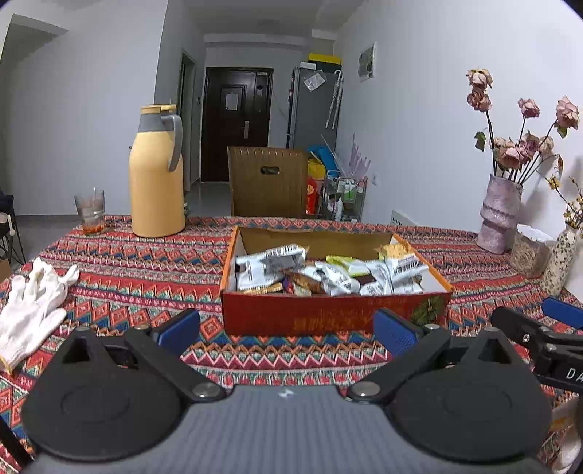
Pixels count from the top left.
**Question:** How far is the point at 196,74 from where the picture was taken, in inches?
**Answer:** 140.9 inches, roughly.

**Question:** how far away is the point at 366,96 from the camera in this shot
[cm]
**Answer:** The camera is 207.7 centimeters from the point at 366,96.

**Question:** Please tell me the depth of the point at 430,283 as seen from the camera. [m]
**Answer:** Estimated at 0.398 meters.

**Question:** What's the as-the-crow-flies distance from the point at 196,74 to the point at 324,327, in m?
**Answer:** Around 4.550 meters.

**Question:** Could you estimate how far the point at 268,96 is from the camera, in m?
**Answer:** Looks like 4.297 meters.

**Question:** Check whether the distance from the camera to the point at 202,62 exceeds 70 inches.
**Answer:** Yes.

